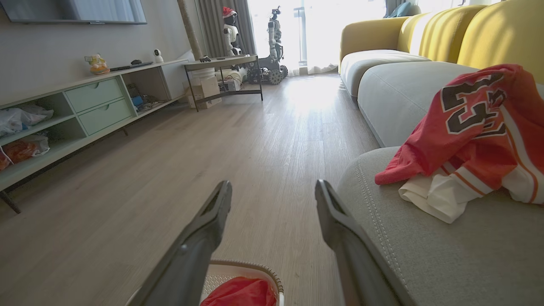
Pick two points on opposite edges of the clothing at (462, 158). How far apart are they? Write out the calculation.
Actual span ≈ 16.1 cm
Endpoints: (447, 84), (471, 199)
Span in the image = √((471 - 447)² + (199 - 84)²) = 117 px
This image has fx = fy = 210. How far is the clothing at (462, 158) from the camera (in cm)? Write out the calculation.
Distance from the camera = focal length · actual span / span in the image = 210 · 16.1 / 117 = 28.9 cm
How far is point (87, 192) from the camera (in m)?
1.122
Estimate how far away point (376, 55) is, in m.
1.784
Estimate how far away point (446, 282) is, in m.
0.225
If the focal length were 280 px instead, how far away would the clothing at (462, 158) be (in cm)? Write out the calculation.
Distance from the camera = focal length · actual span / span in the image = 280 · 16.1 / 117 = 38.5 cm
